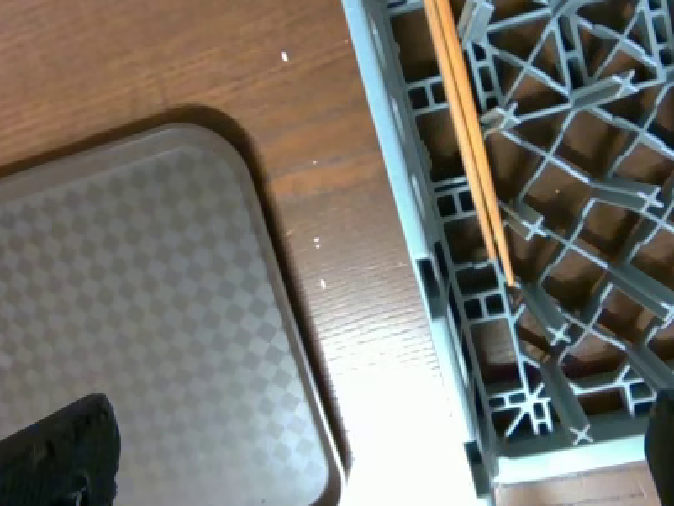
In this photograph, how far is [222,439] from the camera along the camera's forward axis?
404 mm

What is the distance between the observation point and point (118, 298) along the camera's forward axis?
1.306 ft

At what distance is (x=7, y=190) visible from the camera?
39.9 cm

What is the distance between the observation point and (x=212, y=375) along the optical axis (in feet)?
1.30

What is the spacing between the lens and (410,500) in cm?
38.8

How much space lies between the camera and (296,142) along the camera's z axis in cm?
35.7

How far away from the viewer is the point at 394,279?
0.36m

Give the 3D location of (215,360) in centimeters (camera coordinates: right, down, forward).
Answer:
(-8.5, 7.6, 39.3)

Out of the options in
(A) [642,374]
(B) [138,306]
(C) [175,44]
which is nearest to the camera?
(A) [642,374]

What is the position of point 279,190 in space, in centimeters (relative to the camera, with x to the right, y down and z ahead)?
(-3.7, -4.1, 36.5)

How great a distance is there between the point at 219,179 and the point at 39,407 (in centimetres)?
22.9

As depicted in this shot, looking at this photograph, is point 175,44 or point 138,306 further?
point 138,306

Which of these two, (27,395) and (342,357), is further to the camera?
(27,395)

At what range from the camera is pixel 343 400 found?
1.258ft

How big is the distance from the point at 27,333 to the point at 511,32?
0.39m

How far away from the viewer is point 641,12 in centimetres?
28.7

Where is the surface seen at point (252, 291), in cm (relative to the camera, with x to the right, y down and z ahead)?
(-5.7, 2.6, 37.8)

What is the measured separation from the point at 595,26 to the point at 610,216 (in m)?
0.11

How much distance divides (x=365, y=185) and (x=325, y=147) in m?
0.04

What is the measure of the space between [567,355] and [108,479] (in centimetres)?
31.3

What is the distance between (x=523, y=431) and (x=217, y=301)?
22.2 centimetres

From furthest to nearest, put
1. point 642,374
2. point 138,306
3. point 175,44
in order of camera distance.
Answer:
point 138,306 → point 175,44 → point 642,374

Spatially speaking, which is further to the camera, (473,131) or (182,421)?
(182,421)
